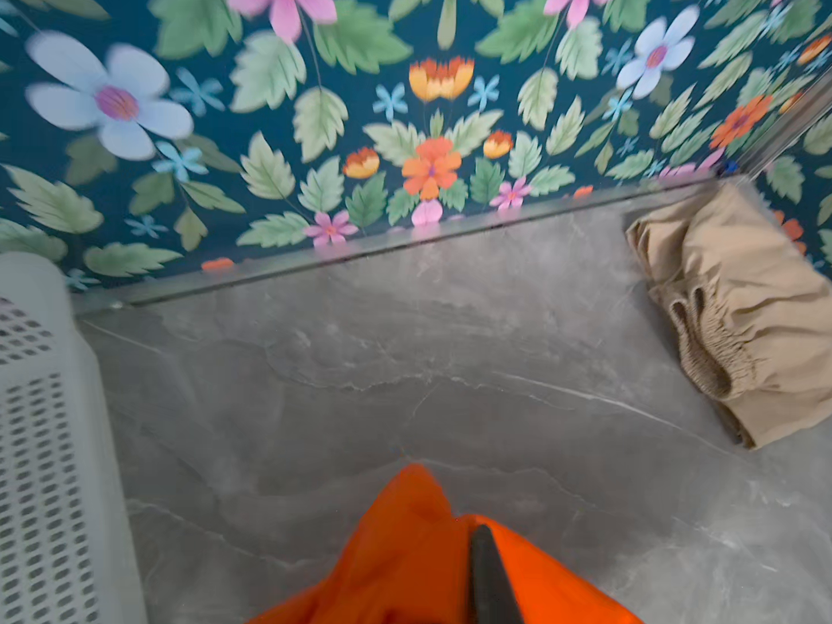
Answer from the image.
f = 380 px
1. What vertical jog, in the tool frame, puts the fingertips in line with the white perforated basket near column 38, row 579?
Move the gripper 8.3 in down.
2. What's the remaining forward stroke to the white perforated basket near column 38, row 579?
The white perforated basket: 5.1 in.
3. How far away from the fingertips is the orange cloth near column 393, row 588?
1.0 in.
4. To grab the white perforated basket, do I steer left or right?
Left, judging by the image.
